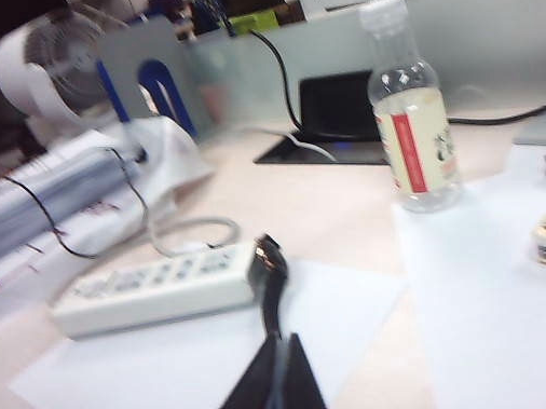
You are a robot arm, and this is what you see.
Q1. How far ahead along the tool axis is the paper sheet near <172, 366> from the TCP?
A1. 0.176 m

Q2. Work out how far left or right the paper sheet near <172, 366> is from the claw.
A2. Left by 0.117 m

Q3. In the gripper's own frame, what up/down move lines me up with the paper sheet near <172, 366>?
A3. Down by 0.267 m

